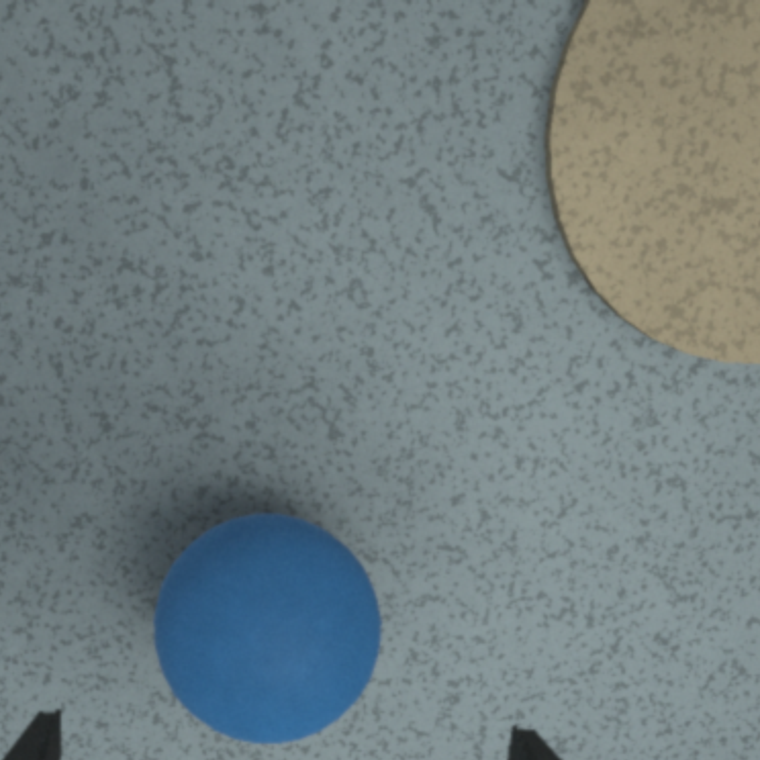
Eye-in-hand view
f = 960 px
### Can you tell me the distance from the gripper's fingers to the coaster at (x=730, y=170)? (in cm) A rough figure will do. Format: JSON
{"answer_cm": 14}

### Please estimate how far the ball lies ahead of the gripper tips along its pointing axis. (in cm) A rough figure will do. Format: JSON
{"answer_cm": 2}

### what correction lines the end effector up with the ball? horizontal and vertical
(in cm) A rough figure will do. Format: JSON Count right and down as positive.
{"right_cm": 0, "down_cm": -1}

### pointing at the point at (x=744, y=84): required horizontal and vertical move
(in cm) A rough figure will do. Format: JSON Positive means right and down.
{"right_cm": 9, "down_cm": -11}

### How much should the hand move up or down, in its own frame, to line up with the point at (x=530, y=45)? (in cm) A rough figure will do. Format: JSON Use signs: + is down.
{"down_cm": -11}

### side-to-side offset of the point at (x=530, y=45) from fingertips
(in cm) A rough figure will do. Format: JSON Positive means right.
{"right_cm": 5}

